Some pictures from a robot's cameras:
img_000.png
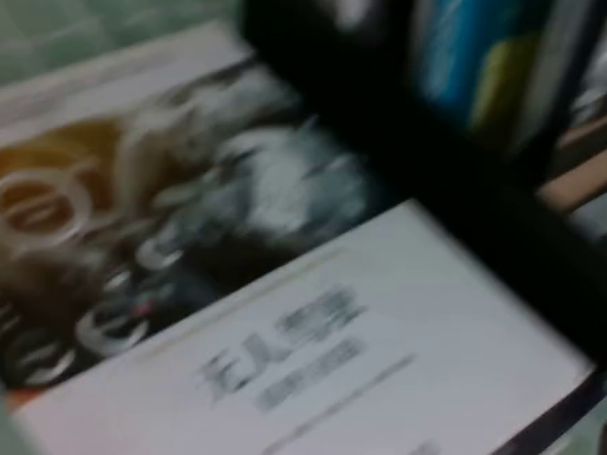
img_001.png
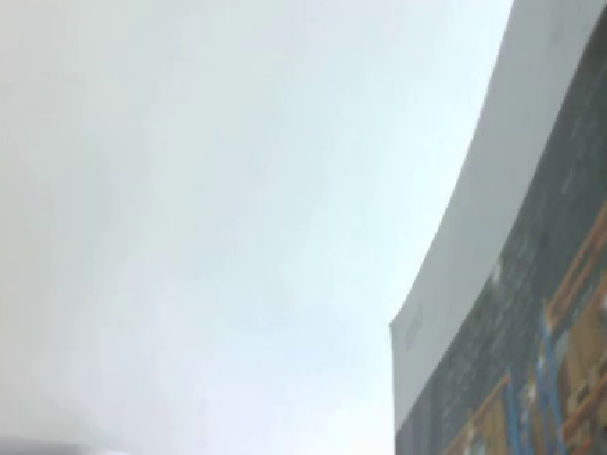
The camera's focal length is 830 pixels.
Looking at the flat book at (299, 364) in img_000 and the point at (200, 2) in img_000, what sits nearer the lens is the flat book at (299, 364) in img_000.
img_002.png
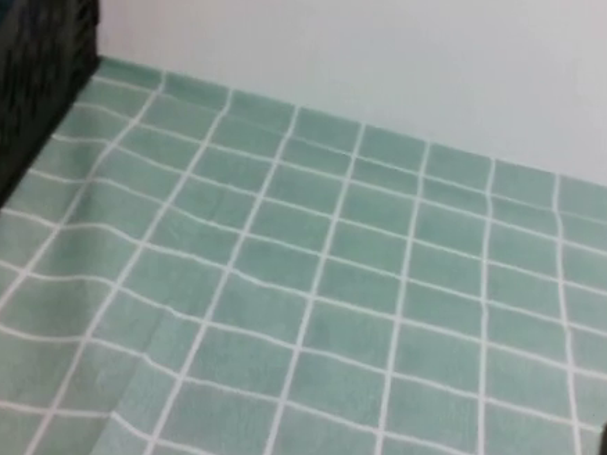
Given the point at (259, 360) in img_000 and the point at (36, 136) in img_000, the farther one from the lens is the point at (36, 136) in img_000.
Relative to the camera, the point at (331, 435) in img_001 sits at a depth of 20.6 in.
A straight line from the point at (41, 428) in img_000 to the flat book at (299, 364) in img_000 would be 3.9 in long.
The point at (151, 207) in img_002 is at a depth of 18.5 in.
